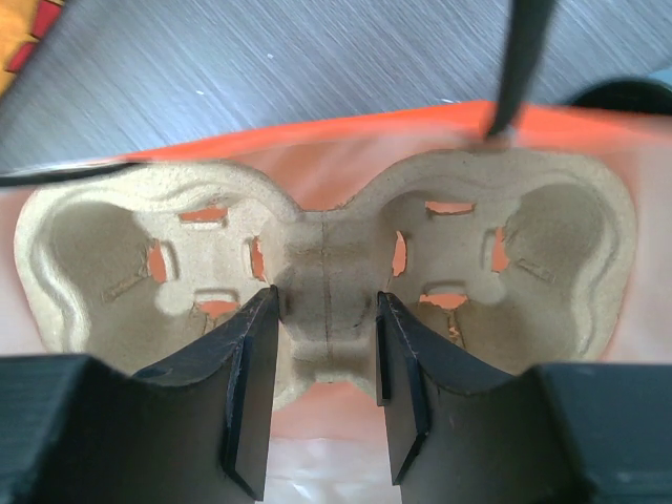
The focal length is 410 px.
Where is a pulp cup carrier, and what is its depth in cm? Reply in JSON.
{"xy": [503, 253], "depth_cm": 18.1}
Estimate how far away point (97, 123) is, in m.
0.394
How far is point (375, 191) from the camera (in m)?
0.129
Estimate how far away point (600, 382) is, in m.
0.033
